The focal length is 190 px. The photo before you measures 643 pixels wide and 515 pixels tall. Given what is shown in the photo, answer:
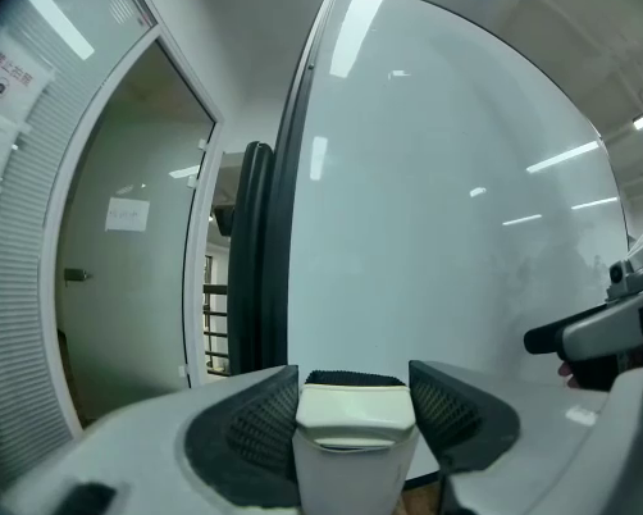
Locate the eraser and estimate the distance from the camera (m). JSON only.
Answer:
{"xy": [355, 405], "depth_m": 0.063}

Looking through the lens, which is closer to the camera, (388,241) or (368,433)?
(368,433)

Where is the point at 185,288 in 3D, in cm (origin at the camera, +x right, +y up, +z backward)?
(-102.6, -21.6, -130.9)

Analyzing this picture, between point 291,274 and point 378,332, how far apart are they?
0.250 feet

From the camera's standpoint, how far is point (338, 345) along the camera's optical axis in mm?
129

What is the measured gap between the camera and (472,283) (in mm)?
139

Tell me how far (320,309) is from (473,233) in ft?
0.49

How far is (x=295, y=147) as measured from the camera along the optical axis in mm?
144

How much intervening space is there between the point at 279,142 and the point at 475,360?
0.26m

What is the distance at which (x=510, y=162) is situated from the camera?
6.15 inches

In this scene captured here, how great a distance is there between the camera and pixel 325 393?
2.78 inches

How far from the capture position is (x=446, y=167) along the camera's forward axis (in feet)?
0.49

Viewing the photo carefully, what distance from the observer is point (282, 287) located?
0.427 ft

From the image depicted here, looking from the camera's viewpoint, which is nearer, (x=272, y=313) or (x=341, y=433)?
(x=341, y=433)

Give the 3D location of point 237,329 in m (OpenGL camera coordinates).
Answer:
(-0.055, -0.046, -0.117)

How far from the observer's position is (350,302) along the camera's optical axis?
0.13 m

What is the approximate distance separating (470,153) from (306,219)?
0.18 m

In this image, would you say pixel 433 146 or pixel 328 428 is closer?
pixel 328 428
